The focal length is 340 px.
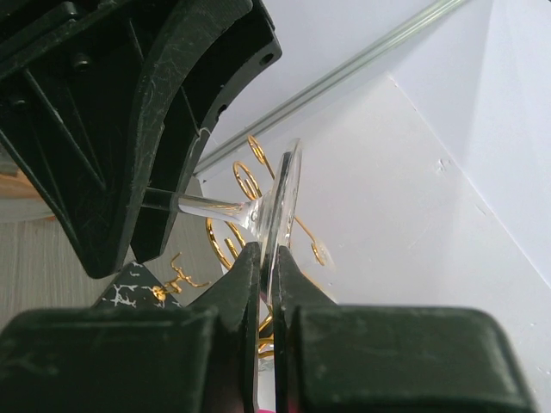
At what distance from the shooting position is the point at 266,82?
0.86 metres

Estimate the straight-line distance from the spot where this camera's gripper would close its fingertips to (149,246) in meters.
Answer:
0.06

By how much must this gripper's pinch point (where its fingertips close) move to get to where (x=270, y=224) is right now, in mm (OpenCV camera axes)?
(2, -12, -15)

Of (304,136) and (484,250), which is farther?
(304,136)

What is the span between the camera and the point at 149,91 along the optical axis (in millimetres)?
110

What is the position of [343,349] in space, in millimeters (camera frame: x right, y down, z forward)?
(7, 13, 32)

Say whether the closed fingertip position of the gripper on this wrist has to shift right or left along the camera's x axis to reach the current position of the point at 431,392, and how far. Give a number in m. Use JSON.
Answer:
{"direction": "right", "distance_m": 0.016}

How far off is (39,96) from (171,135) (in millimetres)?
51

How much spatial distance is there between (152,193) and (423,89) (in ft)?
2.66

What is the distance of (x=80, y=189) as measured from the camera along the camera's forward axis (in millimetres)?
131

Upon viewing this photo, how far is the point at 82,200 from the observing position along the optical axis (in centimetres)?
13.2

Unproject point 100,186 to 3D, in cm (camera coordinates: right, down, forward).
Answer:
(-6.6, -0.9, 12.9)

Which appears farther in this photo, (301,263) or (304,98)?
(304,98)

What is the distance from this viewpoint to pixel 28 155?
0.13 meters

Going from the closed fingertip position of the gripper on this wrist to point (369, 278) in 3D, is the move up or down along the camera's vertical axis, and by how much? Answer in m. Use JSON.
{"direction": "down", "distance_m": 0.123}

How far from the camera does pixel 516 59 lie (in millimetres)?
716

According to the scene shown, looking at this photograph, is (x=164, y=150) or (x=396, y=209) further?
(x=396, y=209)

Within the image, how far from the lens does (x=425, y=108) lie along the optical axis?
2.533 feet

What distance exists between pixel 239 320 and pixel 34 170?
0.11 metres

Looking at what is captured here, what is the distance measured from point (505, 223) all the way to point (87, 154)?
2.343ft

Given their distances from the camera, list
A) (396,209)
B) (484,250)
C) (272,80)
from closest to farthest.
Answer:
(484,250)
(396,209)
(272,80)

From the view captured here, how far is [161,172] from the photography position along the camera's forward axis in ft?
0.51

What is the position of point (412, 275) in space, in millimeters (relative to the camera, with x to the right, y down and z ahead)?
(281, 129, 667)

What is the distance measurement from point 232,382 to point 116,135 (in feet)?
0.33

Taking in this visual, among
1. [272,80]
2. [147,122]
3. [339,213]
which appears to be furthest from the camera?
[272,80]

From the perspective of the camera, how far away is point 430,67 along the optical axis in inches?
31.50

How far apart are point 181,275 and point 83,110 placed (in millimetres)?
584
